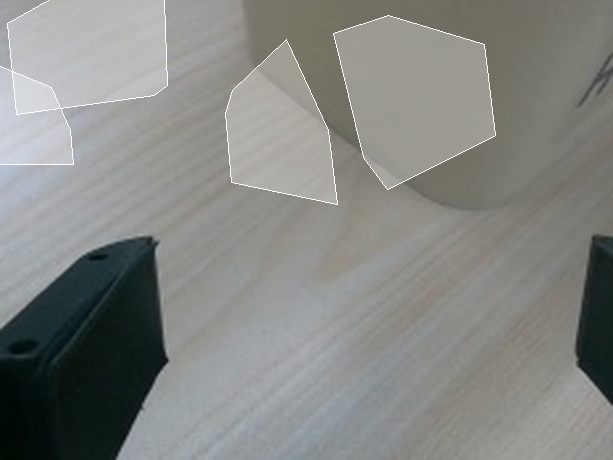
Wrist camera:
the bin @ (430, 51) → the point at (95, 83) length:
15 cm.
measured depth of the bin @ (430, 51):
16 cm.
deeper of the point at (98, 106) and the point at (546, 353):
The point at (98, 106).
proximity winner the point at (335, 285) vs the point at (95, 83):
The point at (335, 285).
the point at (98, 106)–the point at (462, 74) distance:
15 cm.
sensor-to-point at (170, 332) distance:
18 cm.
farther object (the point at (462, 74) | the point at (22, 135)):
The point at (22, 135).
